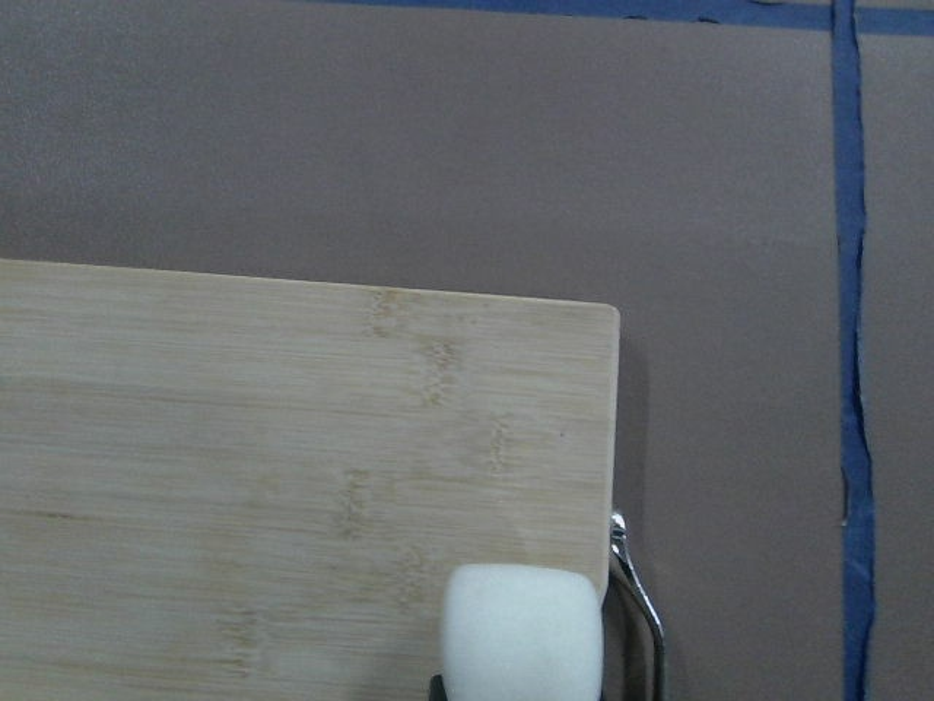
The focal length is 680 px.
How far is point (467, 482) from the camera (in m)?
0.188
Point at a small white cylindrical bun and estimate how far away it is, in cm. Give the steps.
Position in the image: (520, 627)
Edge pixels: (441, 633), (601, 633)
Apparent span = 601 - 441 = 160 px
True span: about 3.4 cm
Depth = focal length * true span / apparent span = 680 * 3.4 / 160 = 14.4 cm
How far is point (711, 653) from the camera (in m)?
0.194
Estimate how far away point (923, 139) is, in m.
0.223
